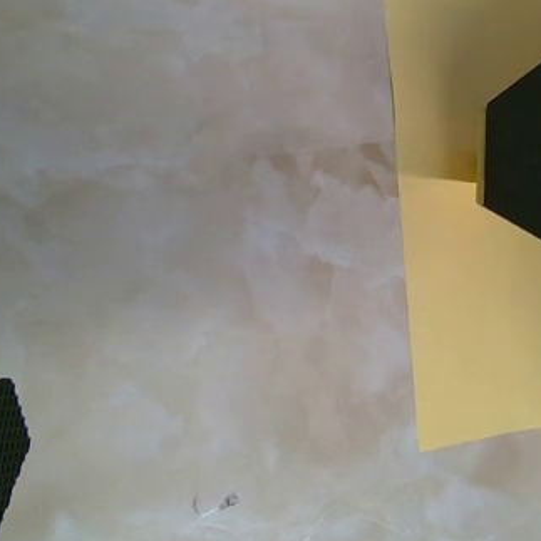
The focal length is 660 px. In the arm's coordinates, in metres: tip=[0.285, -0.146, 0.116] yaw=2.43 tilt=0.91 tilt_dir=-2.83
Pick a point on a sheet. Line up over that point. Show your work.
Sheet: at (535, 322)
Spot straight below the gripper: (128, 390)
Gap right in the image: about 0.159 m
Gap up in the image: about 0.024 m
Image right, in the arm's axes = (cos(yaw), sin(yaw)) = (cos(2.43), sin(2.43)) = (-0.757, 0.653)
Image up, in the arm's axes = (-sin(yaw), cos(yaw)) = (-0.653, -0.757)
Move = gap right * image right + gap up * image up = 0.159 * (-0.757, 0.653) + 0.024 * (-0.653, -0.757) = (-0.136, 0.086) m
Goal = tip + move = (0.285, -0.146) + (-0.136, 0.086) = (0.149, -0.060) m
Distance to move = sqrt((-0.136)^2 + 0.086^2) = 0.161 m
Lined up already (within 0.02 m)? 0.161 >= 0.02, so no
